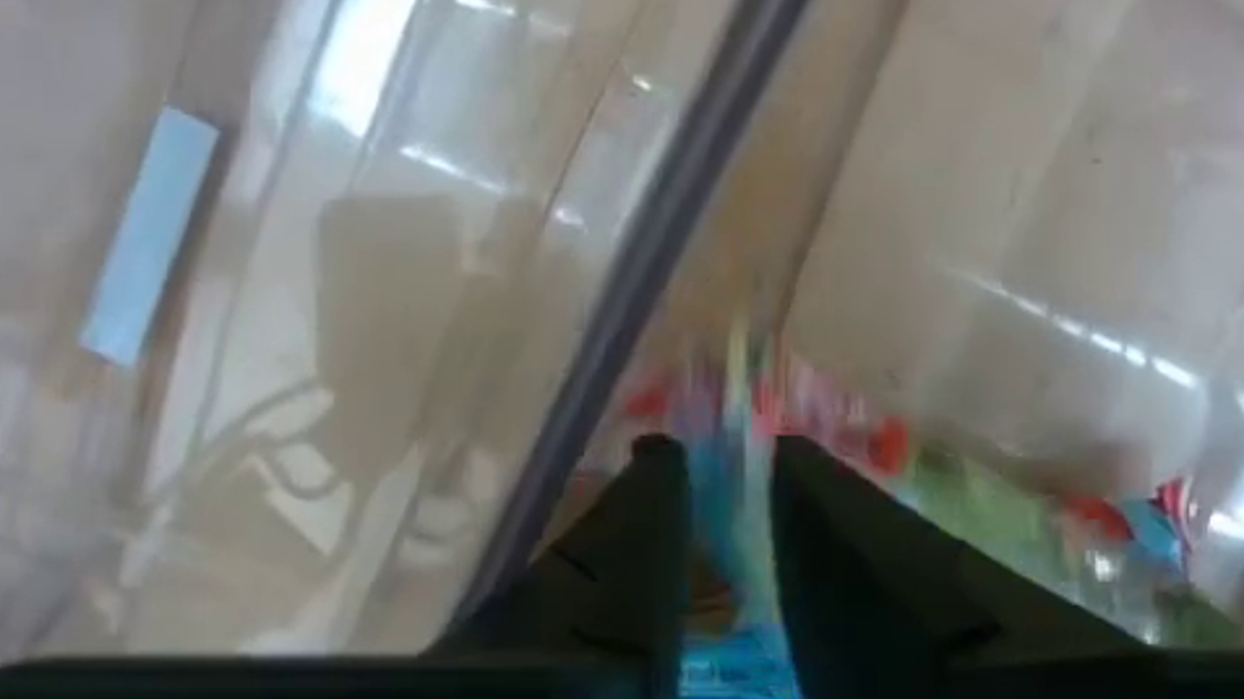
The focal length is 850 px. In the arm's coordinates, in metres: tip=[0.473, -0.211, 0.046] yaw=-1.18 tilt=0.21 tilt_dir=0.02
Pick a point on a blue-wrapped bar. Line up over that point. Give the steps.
Blue-wrapped bar: at (734, 658)
Where the gripper would land: (708, 406)
Gap right in the picture ≈ 0.001 m
Gap up in the picture ≈ -0.032 m
Picture right, in the arm's axes = (cos(yaw), sin(yaw)) = (cos(-1.18), sin(-1.18)) = (0.381, -0.925)
Picture up, in the arm's axes = (-sin(yaw), cos(yaw)) = (0.925, 0.381)
Move = gap right × picture right + gap up × picture up = 0.001 × (0.381, -0.925) + (-0.032) × (0.925, 0.381) = (-0.029, -0.013) m
Goal = tip + move = (0.473, -0.211) + (-0.029, -0.013) = (0.444, -0.224) m
Distance to move = √((-0.029)² + (-0.013)²) = 0.032 m
Lined up before moving (within 0.02 m)? 0.032 ≥ 0.02, so no
